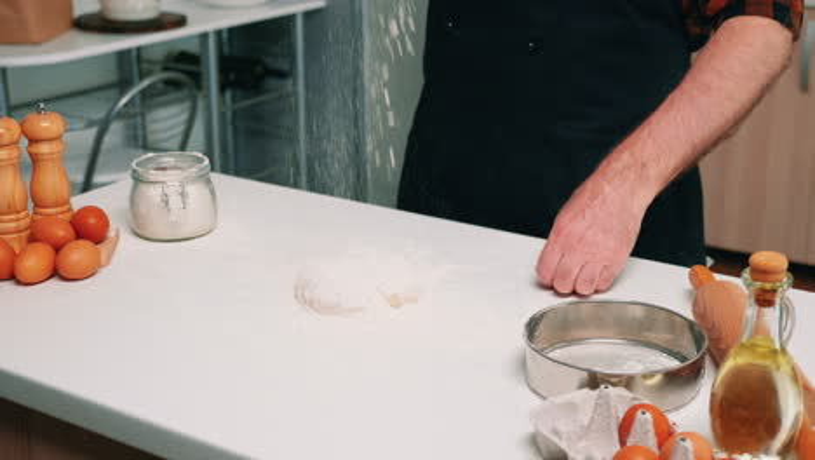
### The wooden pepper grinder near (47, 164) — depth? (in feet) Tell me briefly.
Along the camera's viewing axis, the wooden pepper grinder near (47, 164) is 8.7 ft out.

